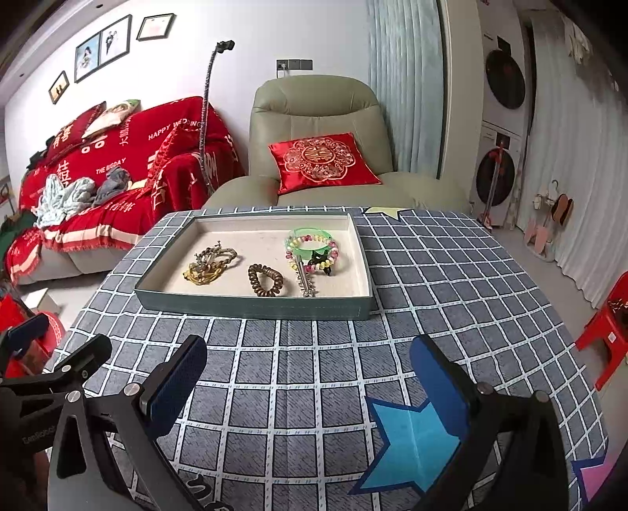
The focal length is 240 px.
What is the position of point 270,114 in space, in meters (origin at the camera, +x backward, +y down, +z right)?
(-1.107, -0.832, -0.202)

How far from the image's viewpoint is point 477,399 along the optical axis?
5.6cm

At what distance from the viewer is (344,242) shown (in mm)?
391

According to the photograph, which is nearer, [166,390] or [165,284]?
[166,390]

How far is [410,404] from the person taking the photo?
0.175 meters

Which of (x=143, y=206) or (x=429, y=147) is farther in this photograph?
(x=429, y=147)

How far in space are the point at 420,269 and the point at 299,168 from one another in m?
0.747

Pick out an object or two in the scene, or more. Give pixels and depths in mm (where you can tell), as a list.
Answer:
- shallow grey-green tray (251,309): 253 mm
- blue star (412,443): 145 mm
- red stool (608,325)
- pastel bead bracelet (311,245)
- black clip (320,262): 322 mm
- silver hair pin (305,282): 297 mm

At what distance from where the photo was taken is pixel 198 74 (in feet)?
3.938

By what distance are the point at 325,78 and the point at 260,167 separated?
2.160 ft

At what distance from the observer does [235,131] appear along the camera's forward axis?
149.2 cm

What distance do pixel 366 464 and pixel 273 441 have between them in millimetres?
76

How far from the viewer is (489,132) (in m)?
1.153

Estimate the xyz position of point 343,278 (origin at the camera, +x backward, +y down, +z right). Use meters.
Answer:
(-0.317, 0.013, 0.047)

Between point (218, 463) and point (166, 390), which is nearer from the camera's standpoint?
point (166, 390)

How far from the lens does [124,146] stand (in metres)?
1.155

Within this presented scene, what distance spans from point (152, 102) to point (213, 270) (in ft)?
6.220

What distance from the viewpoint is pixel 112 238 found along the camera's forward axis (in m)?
0.880
